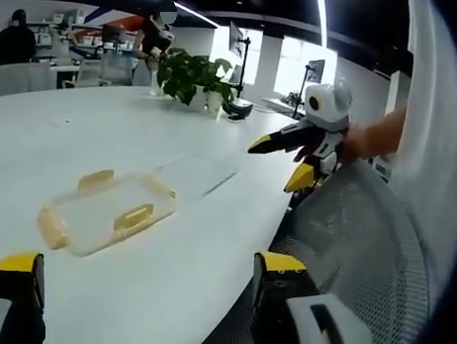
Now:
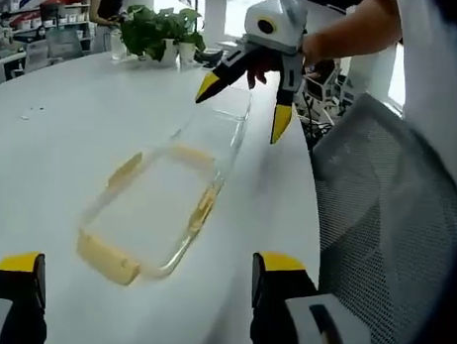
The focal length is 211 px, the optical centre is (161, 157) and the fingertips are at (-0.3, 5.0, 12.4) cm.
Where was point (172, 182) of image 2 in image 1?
[128, 200]
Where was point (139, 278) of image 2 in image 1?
[64, 249]
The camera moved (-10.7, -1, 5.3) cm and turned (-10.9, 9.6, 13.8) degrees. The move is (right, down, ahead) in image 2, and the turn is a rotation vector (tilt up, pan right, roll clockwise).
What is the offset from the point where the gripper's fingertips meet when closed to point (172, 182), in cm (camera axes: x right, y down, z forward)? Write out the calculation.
In image 1: (128, 200)
Lens distortion: small
Without the rotation = (128, 200) rotated by (10.9, -9.6, -13.8) degrees = (99, 171)
Parallax in x = 99 − 172 = -73 px
Pixels from centre = 99 − 161 = -62 px
Depth = (focal length × move right − pixels from centre × move ahead) / parallax = (211 × (-10.7) − (-62) × 5.3) / (-73) = (-2257.7 − (-328.6)) / (-73) = -1929.1 / (-73) = 26.4 cm
Right of the camera = (x − centre x) × depth / focal length = (172 − 161) × 26.4 / 211 = 1.4 cm
Down from the camera = (y − centre y) × depth / focal length = (182 − 157) × 26.4 / 211 = 3.1 cm
Offset = (right, down, depth) − fingertips = (1.4, 3.1, 26.4) − (-0.3, 5.0, 12.4) = (1.7, -1.9, 14.0) cm
Between the fingers? no
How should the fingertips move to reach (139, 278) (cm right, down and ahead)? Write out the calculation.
In image 1: (64, 249)
Lens distortion: too large to triangulate
Depth ≈ 16.1 cm
Right of the camera ≈ -1.8 cm
Down from the camera ≈ 10.4 cm
Offset = (right, down, depth) − fingertips = (-1.8, 10.4, 16.1) − (-0.3, 5.0, 12.4) = (-1.5, 5.4, 3.7) cm
Between the fingers? no
